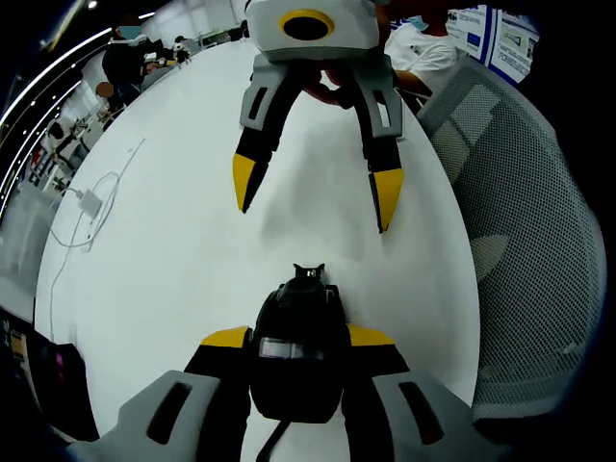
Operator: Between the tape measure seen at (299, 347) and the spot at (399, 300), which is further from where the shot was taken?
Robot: the spot at (399, 300)
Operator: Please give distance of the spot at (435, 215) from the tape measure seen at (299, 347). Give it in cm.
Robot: about 19.8 cm
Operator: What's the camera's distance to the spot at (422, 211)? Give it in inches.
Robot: about 7.6 in
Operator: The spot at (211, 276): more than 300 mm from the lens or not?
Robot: no
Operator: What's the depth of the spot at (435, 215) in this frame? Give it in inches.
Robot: about 7.4 in
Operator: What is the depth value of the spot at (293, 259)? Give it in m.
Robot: about 0.186 m
